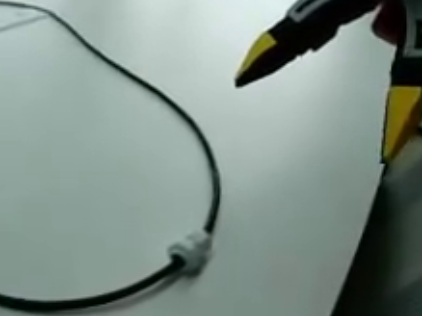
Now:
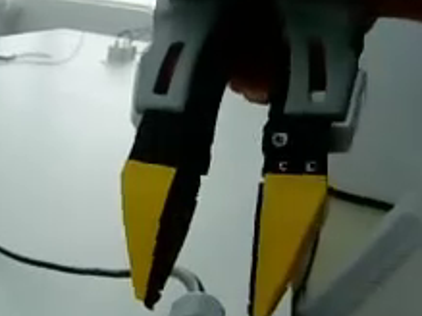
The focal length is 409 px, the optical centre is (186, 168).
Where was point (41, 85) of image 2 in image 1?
out of view
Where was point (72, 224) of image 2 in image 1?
[203, 82]
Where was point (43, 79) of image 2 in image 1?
out of view
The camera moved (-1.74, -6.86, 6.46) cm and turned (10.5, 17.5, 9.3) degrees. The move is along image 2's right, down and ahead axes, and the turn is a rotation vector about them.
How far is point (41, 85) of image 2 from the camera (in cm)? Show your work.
Same point in image 1: out of view, so can't triangulate
Estimated depth ≈ 96.0 cm
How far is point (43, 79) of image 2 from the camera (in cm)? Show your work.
Same point in image 1: out of view, so can't triangulate
Estimated depth ≈ 102.1 cm
